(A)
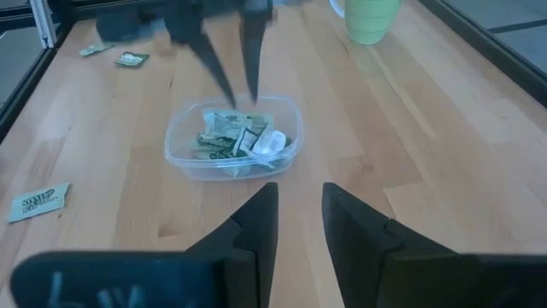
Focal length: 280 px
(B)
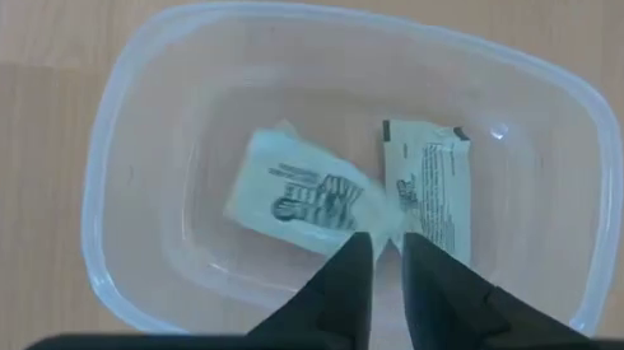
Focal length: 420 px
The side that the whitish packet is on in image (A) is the left.
